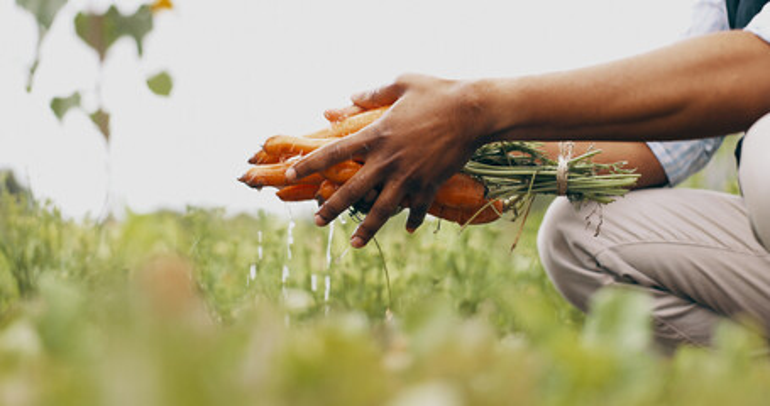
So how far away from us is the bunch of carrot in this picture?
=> 962 millimetres.
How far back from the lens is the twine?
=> 997 millimetres.
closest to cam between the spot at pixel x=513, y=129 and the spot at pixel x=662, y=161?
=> The spot at pixel x=513, y=129.
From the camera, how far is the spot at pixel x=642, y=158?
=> 1061 millimetres.
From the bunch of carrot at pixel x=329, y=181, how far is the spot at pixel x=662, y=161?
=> 320 millimetres.
